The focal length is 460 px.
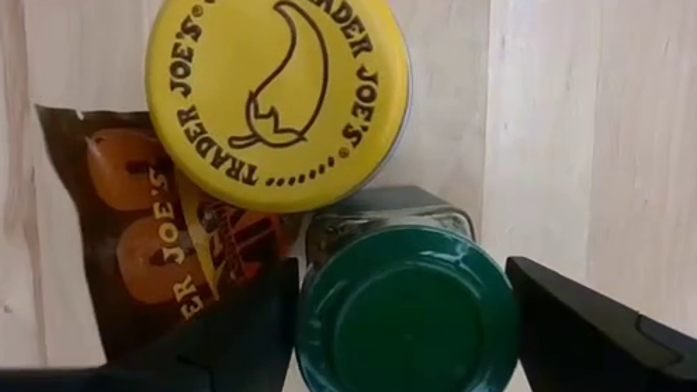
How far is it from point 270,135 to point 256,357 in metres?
0.038

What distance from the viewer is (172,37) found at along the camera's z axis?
0.262 ft

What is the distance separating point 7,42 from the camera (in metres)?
0.183

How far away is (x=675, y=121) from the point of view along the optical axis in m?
0.188

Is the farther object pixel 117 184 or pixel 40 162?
pixel 40 162

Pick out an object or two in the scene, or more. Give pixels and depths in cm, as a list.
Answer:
- green-lidded jar (408, 330): 8.6 cm

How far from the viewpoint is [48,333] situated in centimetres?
19.5

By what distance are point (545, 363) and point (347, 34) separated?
0.070 metres

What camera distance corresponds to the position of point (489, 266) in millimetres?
86

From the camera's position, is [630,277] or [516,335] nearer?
[516,335]

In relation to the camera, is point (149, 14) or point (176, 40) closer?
point (176, 40)

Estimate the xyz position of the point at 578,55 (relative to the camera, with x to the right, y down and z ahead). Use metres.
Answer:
(0.095, -0.058, 0.185)

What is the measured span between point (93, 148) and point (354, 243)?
1.93 inches

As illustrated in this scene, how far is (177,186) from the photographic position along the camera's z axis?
9.4cm

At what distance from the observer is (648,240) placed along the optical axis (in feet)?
0.634

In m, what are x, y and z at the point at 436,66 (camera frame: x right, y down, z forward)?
(0.036, -0.053, 0.185)

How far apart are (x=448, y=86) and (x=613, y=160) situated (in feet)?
0.255

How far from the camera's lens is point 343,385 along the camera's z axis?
88mm
